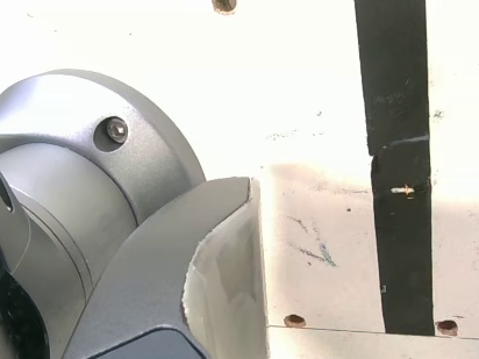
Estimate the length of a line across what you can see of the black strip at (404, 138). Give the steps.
Real size: about 1.9 cm
Edges: (368, 140), (428, 138)
Size in the image = sqrt((428 - 368)^2 + (140 - 138)^2) = 60 px
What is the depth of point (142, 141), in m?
0.165
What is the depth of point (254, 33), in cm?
14.8
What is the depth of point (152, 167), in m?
0.168
